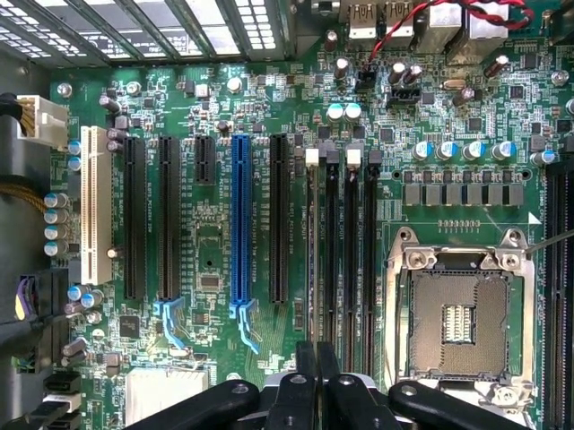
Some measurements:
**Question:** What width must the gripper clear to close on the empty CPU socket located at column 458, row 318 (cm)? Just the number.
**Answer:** 4.8

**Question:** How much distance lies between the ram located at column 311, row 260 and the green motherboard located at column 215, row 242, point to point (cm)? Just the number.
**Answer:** 5.5

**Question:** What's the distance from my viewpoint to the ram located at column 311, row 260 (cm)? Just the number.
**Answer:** 19.1

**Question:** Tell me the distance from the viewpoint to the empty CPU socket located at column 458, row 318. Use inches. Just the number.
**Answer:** 7.4

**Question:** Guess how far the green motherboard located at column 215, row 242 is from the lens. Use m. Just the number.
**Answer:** 0.199

